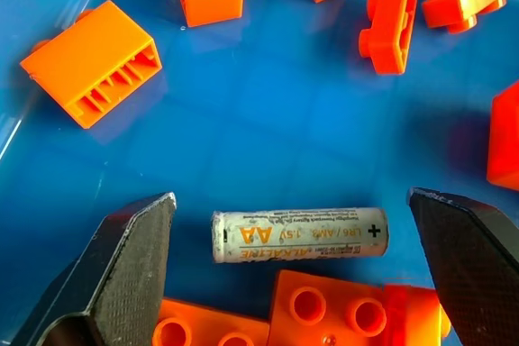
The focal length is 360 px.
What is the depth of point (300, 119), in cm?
11.3
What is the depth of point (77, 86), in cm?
9.2
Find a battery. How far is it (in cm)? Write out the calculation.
Location: (300, 235)
Endpoints: (211, 237), (387, 232)
Size in pixels = sqrt((387 - 211)^2 + (237 - 232)^2) = 176 px
Physical size: about 4.7 cm
Depth = focal length * physical size / size in pixels = 360 * 4.7 / 176 = 9.6 cm
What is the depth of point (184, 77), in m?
0.112
